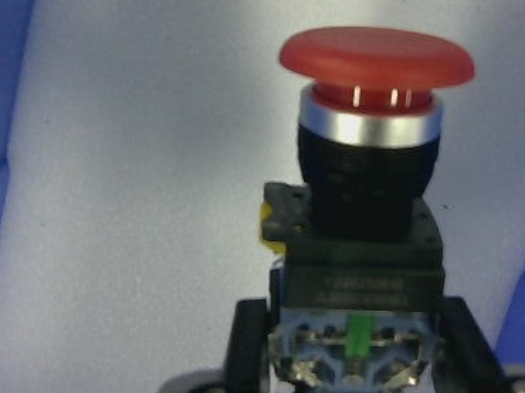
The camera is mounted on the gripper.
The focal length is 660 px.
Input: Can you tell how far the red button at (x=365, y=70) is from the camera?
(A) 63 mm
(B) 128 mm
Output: (B)
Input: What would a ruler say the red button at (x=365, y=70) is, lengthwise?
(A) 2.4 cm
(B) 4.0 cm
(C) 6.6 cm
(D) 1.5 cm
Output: (B)
